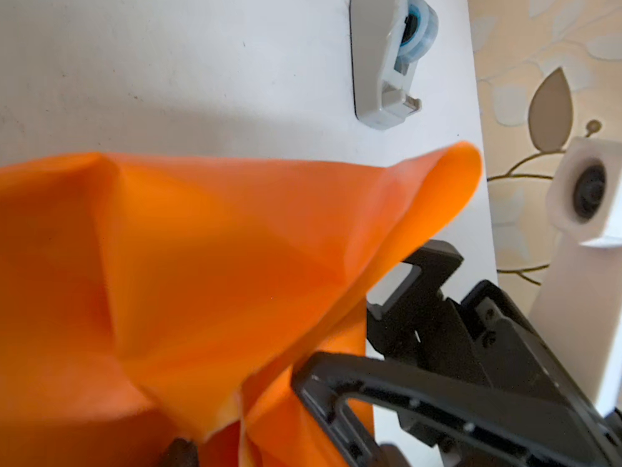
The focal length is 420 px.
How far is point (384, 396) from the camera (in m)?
0.129
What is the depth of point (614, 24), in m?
0.550
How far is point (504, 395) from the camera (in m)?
0.129
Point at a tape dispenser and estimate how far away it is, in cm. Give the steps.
Pixel: (384, 50)
Opposite edges: (351, 53), (428, 51)
Apparent size = √((428 - 351)² + (53 - 51)²) = 77 px
True size ≈ 6.8 cm
Distance = focal length · true size / apparent size = 420 · 6.8 / 77 = 37.1 cm
